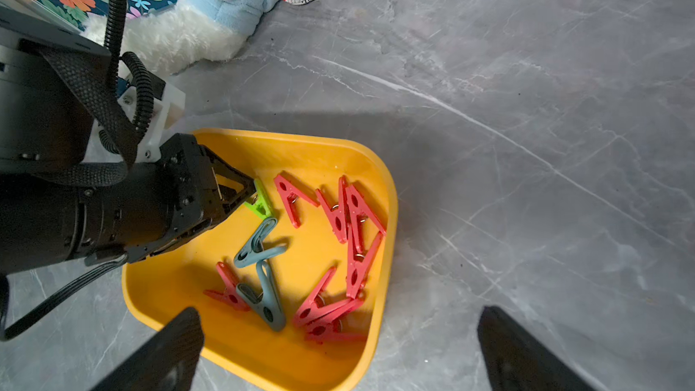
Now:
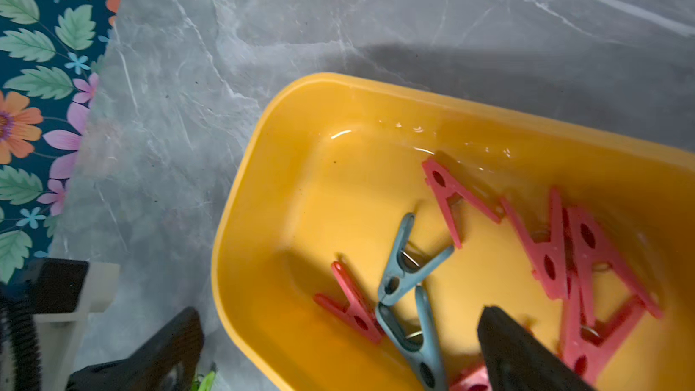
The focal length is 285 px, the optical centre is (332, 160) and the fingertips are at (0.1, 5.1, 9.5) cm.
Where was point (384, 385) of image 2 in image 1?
[254, 332]
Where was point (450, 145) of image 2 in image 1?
[289, 164]
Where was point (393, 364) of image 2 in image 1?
[256, 318]
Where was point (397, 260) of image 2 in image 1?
[251, 246]
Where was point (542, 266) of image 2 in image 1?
[335, 224]
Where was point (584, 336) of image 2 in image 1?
[355, 258]
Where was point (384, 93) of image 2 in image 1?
[248, 136]
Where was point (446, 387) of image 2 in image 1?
[284, 319]
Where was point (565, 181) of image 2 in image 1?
[346, 173]
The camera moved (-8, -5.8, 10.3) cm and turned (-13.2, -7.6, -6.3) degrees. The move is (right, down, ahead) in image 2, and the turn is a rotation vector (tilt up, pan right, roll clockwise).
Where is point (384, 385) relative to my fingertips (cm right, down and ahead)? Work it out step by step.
Match in image 1: (254, 332)
Lens distortion: small
With the camera's turn undone = (254, 332) rotated by (13.2, 7.6, 6.3) degrees = (286, 243)
Shift in y = 243 − 385 = -142 px
Pixels from centre = 243 − 160 = 83 px
Depth = (focal length × move down − pixels from centre × move ahead) / shift = (285 × (-5.8) − 83 × 10.3) / (-142) = (-1653 − 854.9) / (-142) = -2507.9 / (-142) = 17.7 cm
Right of the camera ≈ 3.2 cm
Down from the camera ≈ 13.1 cm
From the fingertips = (right, down, depth) − fingertips = (3.2, 13.1, 17.7) − (0.1, 5.1, 9.5) = (3.1, 8.0, 8.2) cm
Is that point where the fingertips would close? no
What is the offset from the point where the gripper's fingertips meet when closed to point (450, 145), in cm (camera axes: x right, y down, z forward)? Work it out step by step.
Match in image 1: (289, 164)
Lens distortion: small
With the camera's turn undone = (289, 164) rotated by (13.2, 7.6, 6.3) degrees = (330, 95)
Shift in x = 330 − 450 = -120 px
Pixels from centre = 330 − 332 = -2 px
Depth = (focal length × move right − pixels from centre × move ahead) / shift = (285 × (-8) − (-2) × 10.3) / (-120) = (-2280 − (-20.6)) / (-120) = -2259.4 / (-120) = 18.8 cm
Right of the camera = (x − centre x) × depth / focal length = (450 − 332) × 18.8 / 285 = 7.8 cm
Down from the camera = (y − centre y) × depth / focal length = (145 − 160) × 18.8 / 285 = -1.0 cm
From the fingertips = (right, down, depth) − fingertips = (7.8, -1.0, 18.8) − (0.1, 5.1, 9.5) = (7.7, -6.1, 9.3) cm
Is that point where the fingertips would close? no
